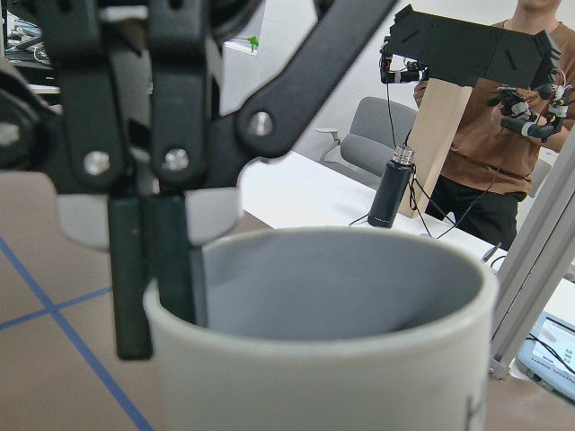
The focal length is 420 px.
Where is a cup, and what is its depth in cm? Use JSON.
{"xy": [342, 377], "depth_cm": 8.2}
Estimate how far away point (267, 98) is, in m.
0.11
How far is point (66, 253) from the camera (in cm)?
59.5
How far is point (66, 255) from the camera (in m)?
0.59
